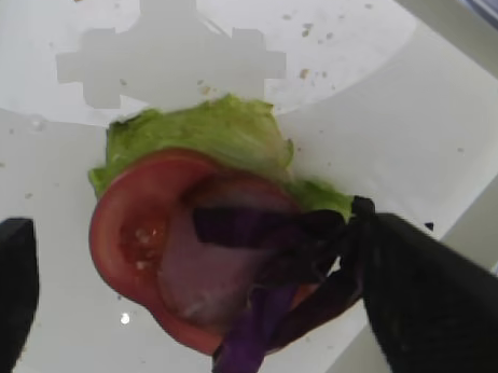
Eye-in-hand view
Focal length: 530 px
Q1. Should the hand be moved left or right to match up with the cabbage located at (284,270)? Answer in a sentence.
A1. For alignment with the cabbage located at (284,270), the direction of travel is right.

Q2. aim check on the tomato slice located at (130,233), tolerance 32mm
A2. no

Q3. What do the fingertips have to move, sideways, up/down and forward/back, to reach the pink meat slice located at (203,270)? Use millimetres. Answer in a sentence.
A3. For the jaws to reach the pink meat slice located at (203,270), they need to travel 1mm right, 43mm down and 52mm forward.

